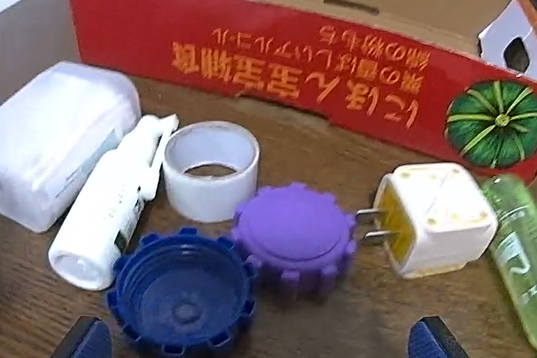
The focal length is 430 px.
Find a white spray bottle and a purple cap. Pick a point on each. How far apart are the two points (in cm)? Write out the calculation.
White spray bottle: at (101, 221), depth ≈ 15.8 cm
Purple cap: at (292, 230), depth ≈ 17.2 cm
Difference across the image ≈ 7.4 cm
Depth difference = 17.2 − 15.8 = 1.4 cm
Straight-line distance = √(difference across the image² + depth difference²) = √(7.4² + 1.4²) = 7.5 cm
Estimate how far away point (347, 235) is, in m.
0.17
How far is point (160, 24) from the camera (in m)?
0.24
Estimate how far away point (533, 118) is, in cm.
19.2
